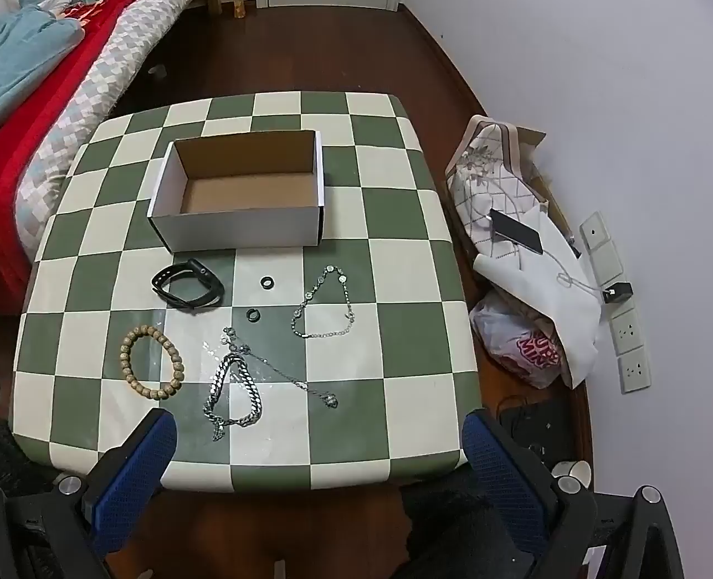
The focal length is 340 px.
Which object, the tabletop located at 411,281 or point 529,468, has more distance to the camera?
It would be the tabletop located at 411,281.
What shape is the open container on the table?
It is rectangular.
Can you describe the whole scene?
A table with a green and cream checkered cover stands in a room with a dark wooden floor, holding an open box, bracelets, rings, chains and a black wristband. A bed with red and patterned fabric is at the upper left, and bags sit by a pale wall with power outlets on the right. Two gripper jaws with blue pads reach in from the bottom.
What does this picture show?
It shows a checkered table with an open box and several pieces of jewelry on it, seen from between two gripper jaws.
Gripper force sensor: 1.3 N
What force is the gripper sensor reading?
The gripper force sensor reads 1.3 N.
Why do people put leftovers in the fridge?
The cold slows the growth of germs, so the food stays good for longer.
depth of the black watch located at 189,284
(Unit: m)
It's 0.347m away.
